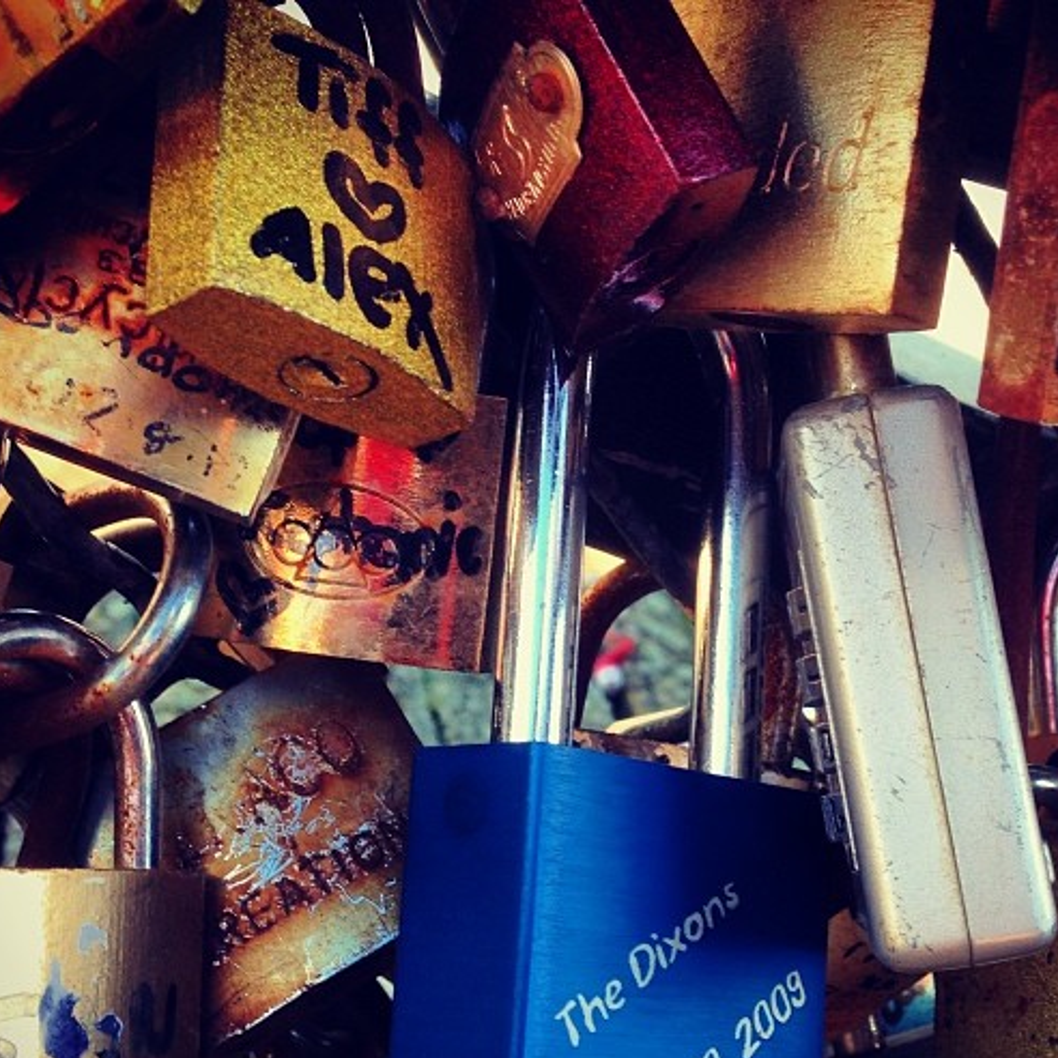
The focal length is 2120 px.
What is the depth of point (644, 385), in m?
0.237
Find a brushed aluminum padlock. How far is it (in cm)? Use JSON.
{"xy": [609, 930], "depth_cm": 18.4}
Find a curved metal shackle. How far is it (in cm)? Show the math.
Position in the image: (734, 570)
Endpoints: (725, 773), (747, 334)
Size in pixels = sqrt((747 - 725)^2 + (773 - 334)^2) = 440 px
Physical size: about 4.3 cm
Distance = focal length * physical size / size in pixels = 2120 * 4.3 / 440 = 20.7 cm
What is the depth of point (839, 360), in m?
0.200
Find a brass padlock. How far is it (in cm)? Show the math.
Position in the image: (291, 833)
Endpoints: (261, 1031), (312, 656)
Size in pixels = sqrt((312 - 261)^2 + (1031 - 656)^2) = 378 px
Physical size: about 3.8 cm
Distance = focal length * physical size / size in pixels = 2120 * 3.8 / 378 = 21.3 cm
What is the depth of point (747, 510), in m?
0.212
